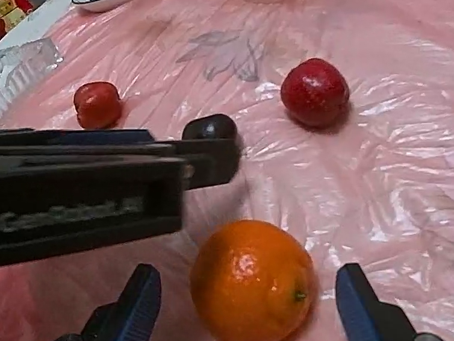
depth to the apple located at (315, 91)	17cm
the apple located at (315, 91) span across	3cm
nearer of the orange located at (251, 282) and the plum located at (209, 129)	the orange
